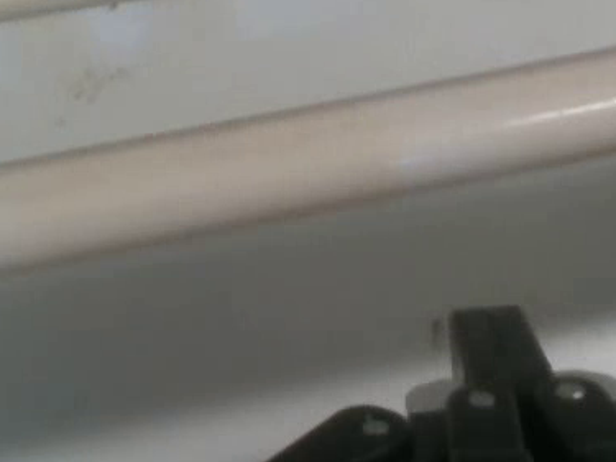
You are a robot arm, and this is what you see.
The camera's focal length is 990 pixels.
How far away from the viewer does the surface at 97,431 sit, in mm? 278 mm
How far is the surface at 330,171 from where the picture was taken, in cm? 17.1 cm
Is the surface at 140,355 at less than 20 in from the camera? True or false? True
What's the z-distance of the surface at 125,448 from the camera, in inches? 10.9 in
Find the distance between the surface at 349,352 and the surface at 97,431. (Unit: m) 0.074 m
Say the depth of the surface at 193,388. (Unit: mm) 283 mm
